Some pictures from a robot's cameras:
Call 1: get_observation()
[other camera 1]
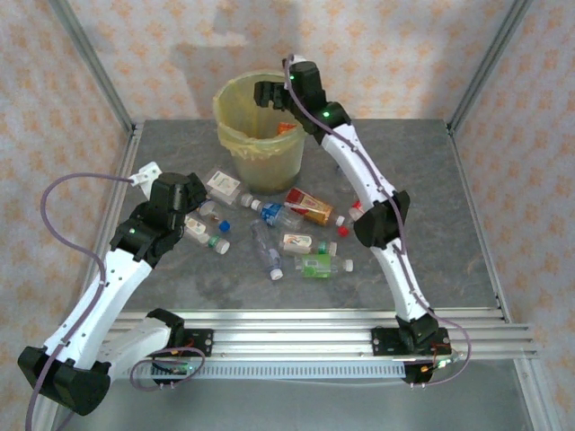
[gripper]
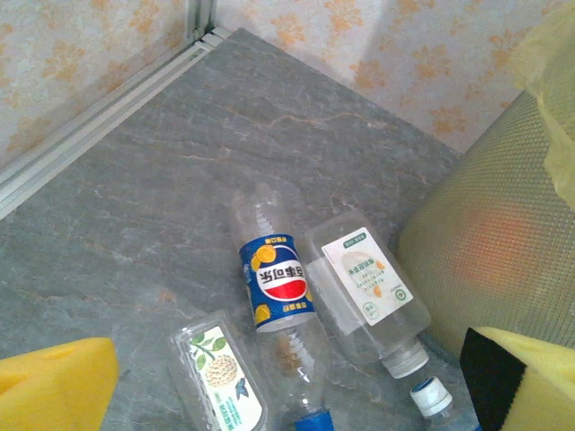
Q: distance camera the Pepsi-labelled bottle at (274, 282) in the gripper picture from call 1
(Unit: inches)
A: 12.3 inches
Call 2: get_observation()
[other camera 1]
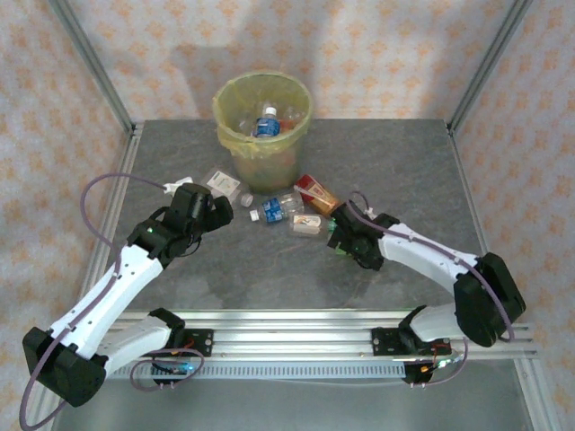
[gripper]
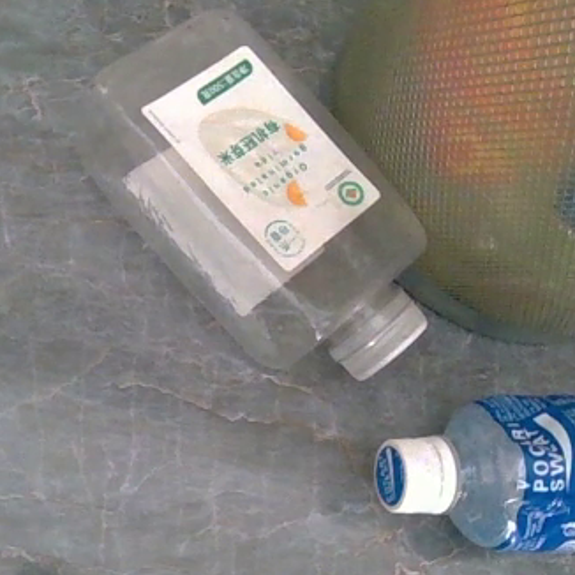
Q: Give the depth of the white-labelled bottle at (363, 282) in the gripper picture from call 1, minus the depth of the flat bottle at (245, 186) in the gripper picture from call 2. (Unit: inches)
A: 2.7 inches
